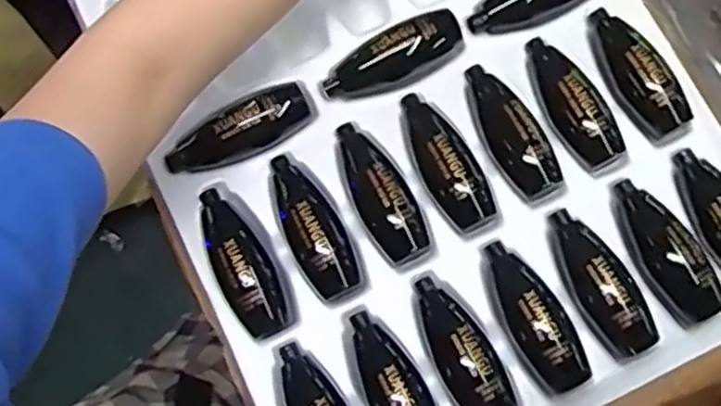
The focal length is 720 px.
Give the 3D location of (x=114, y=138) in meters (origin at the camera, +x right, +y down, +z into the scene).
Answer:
(-0.120, -0.032, 0.352)

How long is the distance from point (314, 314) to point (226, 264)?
0.067 meters

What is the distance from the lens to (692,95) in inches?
20.06

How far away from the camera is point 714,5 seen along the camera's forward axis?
563 millimetres

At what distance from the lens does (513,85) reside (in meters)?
0.513

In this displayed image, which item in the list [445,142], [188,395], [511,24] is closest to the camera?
[445,142]

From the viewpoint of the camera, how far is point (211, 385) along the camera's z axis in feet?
2.208

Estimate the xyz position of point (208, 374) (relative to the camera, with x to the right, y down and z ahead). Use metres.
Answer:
(-0.145, 0.164, 0.684)

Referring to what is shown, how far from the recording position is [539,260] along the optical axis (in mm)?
481

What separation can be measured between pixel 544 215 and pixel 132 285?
3.645 ft

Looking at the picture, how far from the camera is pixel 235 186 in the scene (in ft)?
1.617

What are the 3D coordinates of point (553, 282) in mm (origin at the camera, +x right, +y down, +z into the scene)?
(129, 53, 479)

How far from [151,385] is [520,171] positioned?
0.379 meters

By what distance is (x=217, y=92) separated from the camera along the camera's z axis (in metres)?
0.513

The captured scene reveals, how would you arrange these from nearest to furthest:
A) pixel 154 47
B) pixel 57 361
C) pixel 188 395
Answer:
pixel 154 47, pixel 188 395, pixel 57 361

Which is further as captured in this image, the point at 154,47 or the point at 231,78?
the point at 231,78

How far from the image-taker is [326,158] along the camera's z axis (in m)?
0.495

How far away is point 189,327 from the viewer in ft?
2.806

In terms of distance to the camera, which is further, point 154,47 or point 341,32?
point 341,32

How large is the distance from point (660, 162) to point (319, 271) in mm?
250

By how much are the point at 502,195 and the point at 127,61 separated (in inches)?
10.21

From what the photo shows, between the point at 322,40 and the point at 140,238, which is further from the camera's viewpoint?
the point at 140,238
